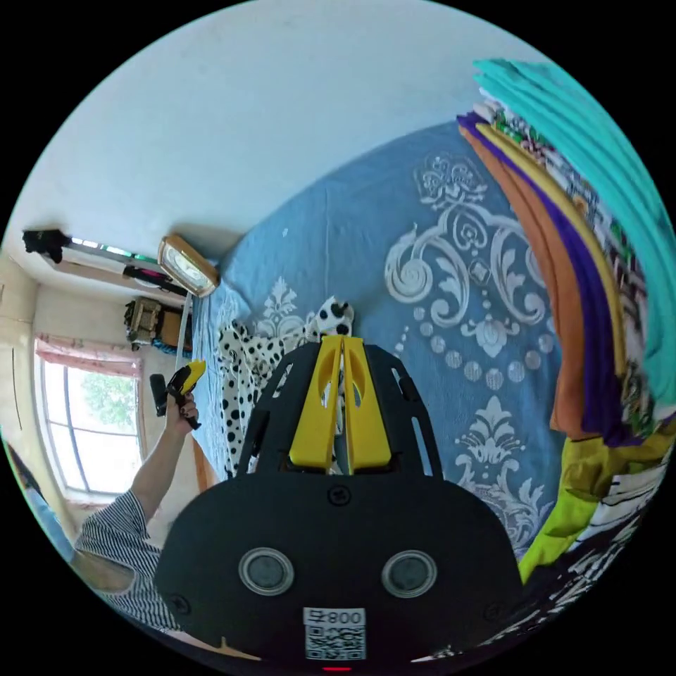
In camera coordinates, the spot at 503,356 has a depth of 17.5 cm.
In camera coordinates, the spot at 383,276 has a depth of 29.3 cm.
In camera coordinates, the spot at 251,331 has a depth of 54.9 cm.
In camera coordinates, the spot at 357,241 has a depth of 33.3 cm.
In camera coordinates, the spot at 410,249 has a depth of 26.6 cm.
